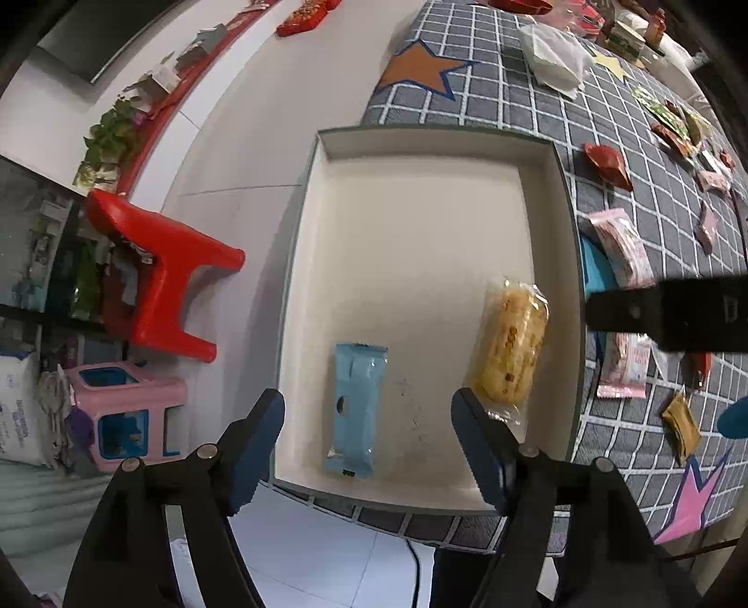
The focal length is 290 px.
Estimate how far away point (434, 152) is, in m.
0.216
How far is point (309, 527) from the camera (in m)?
0.732
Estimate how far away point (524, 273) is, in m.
0.190
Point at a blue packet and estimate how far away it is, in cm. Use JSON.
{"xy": [359, 364], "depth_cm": 19.2}
